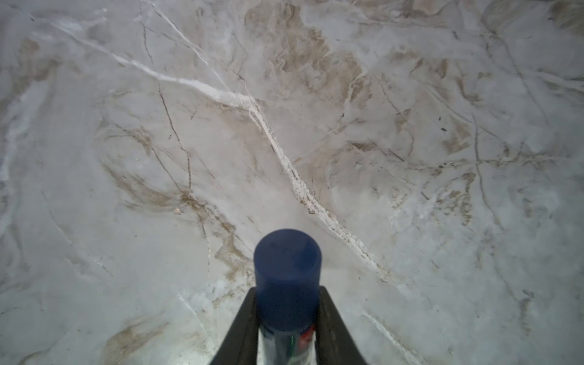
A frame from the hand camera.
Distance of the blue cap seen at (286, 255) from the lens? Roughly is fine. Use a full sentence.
From the viewpoint of this photo, the blue cap seen at (286, 255) is 7 centimeters away.
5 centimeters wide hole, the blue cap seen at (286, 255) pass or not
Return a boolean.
True
